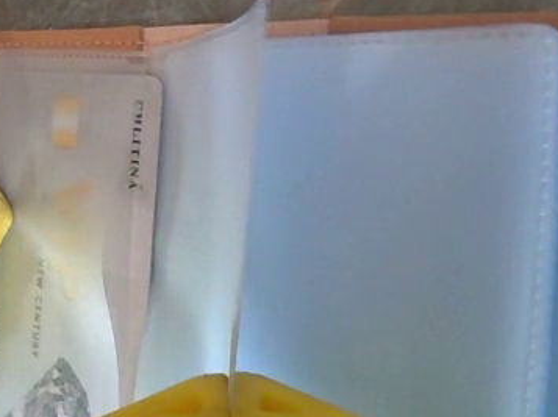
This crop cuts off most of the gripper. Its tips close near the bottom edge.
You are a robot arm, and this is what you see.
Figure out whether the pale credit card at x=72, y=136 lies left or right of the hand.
left

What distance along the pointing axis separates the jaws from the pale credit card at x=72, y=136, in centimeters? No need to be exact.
5 centimeters

